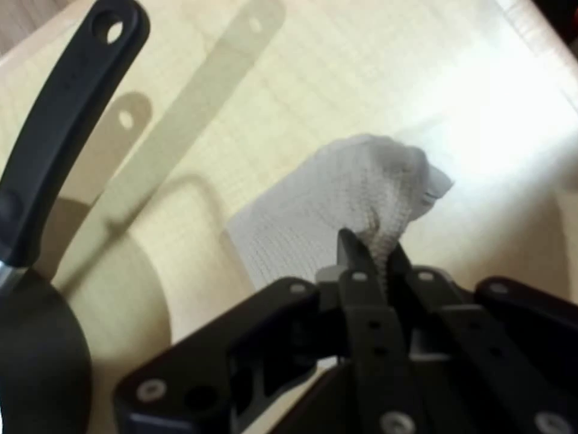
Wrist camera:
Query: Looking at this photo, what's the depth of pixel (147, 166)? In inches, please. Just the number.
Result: 12.8
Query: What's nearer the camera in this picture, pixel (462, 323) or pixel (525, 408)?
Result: pixel (525, 408)
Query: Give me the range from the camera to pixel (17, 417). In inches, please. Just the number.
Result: 9.6
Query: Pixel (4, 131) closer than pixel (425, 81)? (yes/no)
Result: no
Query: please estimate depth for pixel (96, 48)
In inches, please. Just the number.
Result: 9.0
